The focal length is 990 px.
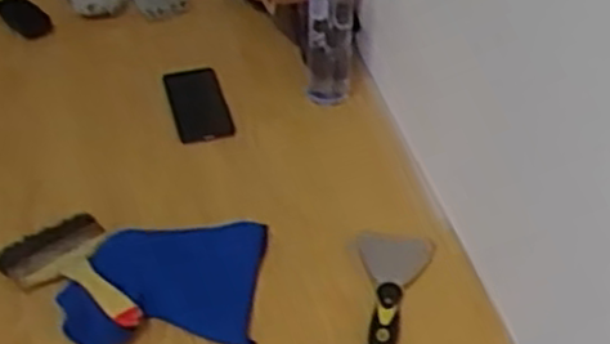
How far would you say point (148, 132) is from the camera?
1.403m

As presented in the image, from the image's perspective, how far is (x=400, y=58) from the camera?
4.481 feet

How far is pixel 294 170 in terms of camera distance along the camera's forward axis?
4.371ft

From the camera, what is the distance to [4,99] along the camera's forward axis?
1.475 m

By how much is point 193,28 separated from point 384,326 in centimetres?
65.1

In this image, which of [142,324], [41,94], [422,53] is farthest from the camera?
[41,94]

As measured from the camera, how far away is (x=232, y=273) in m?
1.160

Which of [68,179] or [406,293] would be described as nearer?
[406,293]

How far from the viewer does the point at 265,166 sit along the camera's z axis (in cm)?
133.7

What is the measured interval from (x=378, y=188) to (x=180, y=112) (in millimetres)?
320

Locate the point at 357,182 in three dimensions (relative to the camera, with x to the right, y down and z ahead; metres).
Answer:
(0.070, 0.014, 1.321)

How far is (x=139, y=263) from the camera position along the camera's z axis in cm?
116.1

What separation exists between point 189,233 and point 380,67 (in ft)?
1.296

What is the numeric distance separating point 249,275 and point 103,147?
35.5cm

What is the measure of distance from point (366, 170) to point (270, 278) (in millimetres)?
245

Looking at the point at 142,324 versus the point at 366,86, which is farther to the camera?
the point at 366,86

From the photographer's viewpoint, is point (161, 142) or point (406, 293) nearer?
point (406, 293)

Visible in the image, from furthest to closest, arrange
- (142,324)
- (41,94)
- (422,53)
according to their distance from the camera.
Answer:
1. (41,94)
2. (422,53)
3. (142,324)

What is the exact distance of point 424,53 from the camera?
1329 millimetres

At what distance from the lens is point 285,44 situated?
4.862 feet

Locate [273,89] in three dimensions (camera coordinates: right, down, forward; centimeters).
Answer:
(-4.5, -11.8, 141.8)

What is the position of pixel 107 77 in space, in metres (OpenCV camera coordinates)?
(-0.292, -0.139, 1.470)

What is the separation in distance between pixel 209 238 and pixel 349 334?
0.696ft
